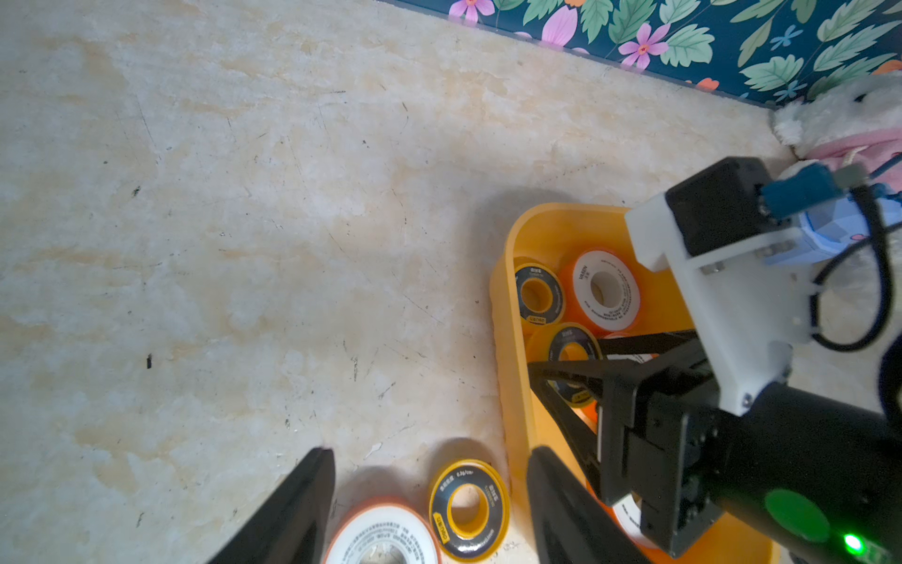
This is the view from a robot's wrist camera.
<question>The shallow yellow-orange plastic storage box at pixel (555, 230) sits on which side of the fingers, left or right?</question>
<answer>Right</answer>
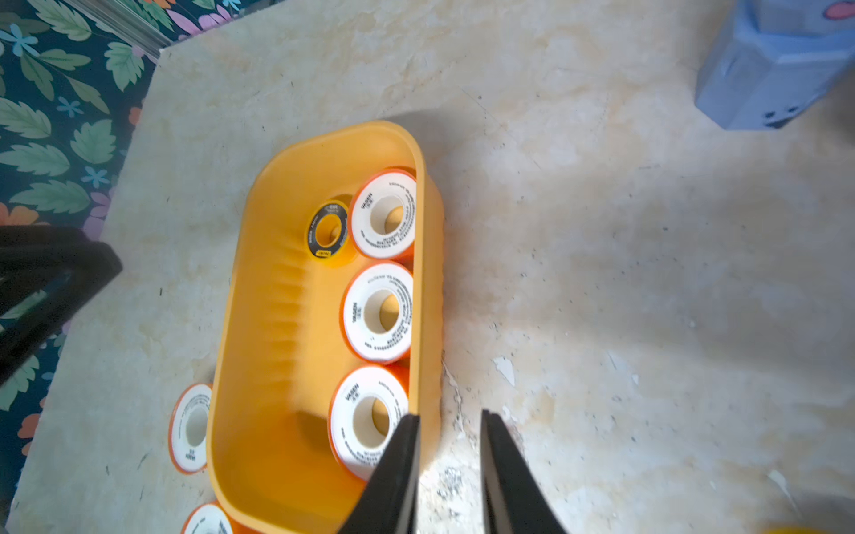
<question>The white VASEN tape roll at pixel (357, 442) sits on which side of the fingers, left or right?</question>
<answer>Left</answer>
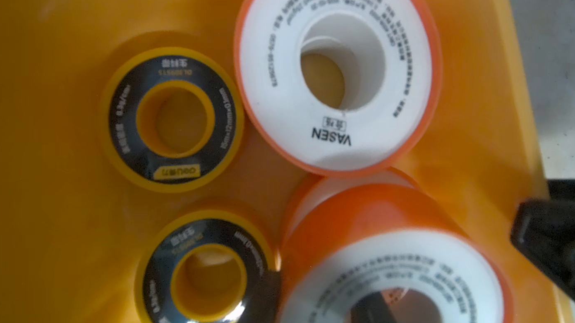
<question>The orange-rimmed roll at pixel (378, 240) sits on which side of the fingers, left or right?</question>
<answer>Right</answer>
